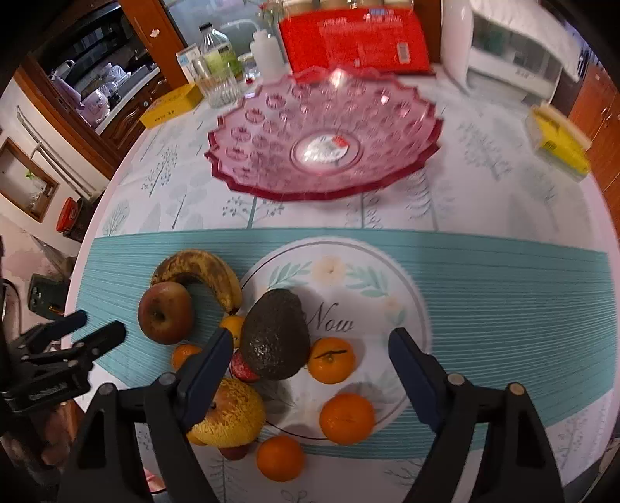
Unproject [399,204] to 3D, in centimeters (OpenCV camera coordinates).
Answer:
(9.9, -7.0, 24.5)

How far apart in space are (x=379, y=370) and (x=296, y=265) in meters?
0.131

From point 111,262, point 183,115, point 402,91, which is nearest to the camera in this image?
point 402,91

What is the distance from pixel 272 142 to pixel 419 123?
0.646 feet

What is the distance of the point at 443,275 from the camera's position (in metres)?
0.209

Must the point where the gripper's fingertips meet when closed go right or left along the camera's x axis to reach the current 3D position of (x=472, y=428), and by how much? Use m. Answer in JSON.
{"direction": "right", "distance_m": 0.047}

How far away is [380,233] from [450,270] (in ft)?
0.273

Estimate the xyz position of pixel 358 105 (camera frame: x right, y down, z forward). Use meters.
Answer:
(0.070, -0.238, 0.286)

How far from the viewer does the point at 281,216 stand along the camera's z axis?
26.6 cm

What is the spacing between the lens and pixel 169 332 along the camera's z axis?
0.643 ft

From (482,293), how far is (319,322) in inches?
6.70

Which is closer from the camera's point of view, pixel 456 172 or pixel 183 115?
pixel 456 172

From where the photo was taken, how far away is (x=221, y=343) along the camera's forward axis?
0.326ft

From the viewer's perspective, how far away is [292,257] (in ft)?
0.805

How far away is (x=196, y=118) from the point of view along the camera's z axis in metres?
0.411

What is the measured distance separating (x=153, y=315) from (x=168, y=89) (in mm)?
1881

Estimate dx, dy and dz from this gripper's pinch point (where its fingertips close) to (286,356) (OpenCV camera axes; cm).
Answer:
(-1.9, 3.0, 3.5)

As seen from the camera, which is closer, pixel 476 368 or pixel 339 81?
pixel 476 368

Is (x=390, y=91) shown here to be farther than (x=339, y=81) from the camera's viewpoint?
No

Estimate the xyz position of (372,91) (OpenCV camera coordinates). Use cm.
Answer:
(9.0, -25.5, 26.7)

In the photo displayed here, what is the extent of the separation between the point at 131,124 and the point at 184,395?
1675 millimetres

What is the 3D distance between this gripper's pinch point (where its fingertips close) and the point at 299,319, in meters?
0.056

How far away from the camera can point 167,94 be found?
0.442 metres

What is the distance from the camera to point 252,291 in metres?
0.240

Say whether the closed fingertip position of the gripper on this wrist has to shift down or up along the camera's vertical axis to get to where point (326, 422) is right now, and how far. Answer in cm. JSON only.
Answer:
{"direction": "down", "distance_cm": 8.5}

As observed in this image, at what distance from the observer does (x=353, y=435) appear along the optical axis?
14.6 centimetres

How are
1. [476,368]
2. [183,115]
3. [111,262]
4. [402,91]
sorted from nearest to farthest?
1. [476,368]
2. [402,91]
3. [111,262]
4. [183,115]
